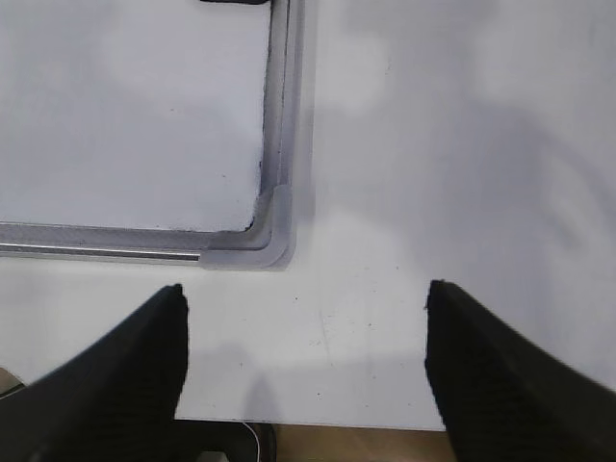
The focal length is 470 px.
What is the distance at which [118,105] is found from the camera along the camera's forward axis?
0.947ft

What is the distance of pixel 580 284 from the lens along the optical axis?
27.5 centimetres

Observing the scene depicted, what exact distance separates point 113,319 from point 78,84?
0.144m

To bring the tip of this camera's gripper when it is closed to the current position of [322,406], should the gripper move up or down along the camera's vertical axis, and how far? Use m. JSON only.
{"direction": "down", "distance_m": 0.079}

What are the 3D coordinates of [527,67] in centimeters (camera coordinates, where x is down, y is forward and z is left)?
(-9.5, 31.1, -14.2)

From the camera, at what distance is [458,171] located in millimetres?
291

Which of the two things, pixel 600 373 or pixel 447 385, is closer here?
pixel 447 385

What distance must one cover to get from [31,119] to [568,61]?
1.117 feet

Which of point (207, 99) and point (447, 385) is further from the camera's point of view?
point (207, 99)

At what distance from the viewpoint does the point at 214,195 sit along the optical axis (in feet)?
0.903

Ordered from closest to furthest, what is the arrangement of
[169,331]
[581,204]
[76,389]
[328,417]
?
[76,389], [169,331], [328,417], [581,204]

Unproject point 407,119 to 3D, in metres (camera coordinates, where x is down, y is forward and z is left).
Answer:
(-0.059, 0.300, -0.062)

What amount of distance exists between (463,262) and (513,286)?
3.1 cm

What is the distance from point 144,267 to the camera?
0.271 m

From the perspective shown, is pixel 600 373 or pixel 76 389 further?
pixel 600 373

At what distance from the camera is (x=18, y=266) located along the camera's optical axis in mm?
270

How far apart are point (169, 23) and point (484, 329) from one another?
0.284m

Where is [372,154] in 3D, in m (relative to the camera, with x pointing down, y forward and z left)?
(-0.037, 0.293, -0.038)

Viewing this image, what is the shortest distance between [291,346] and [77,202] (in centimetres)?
14.7

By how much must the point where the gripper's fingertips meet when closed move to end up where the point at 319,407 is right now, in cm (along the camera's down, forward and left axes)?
(7.9, 13.4, -0.6)

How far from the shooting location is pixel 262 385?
25.7 centimetres

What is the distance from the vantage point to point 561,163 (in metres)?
0.294

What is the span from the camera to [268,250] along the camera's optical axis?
0.849 ft

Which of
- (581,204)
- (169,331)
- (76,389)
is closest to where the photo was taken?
(76,389)

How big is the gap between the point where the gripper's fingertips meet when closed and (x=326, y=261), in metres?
0.155

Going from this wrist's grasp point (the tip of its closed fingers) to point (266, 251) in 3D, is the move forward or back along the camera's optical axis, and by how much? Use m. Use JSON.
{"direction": "forward", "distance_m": 0.137}

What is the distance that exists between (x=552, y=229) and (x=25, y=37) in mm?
345
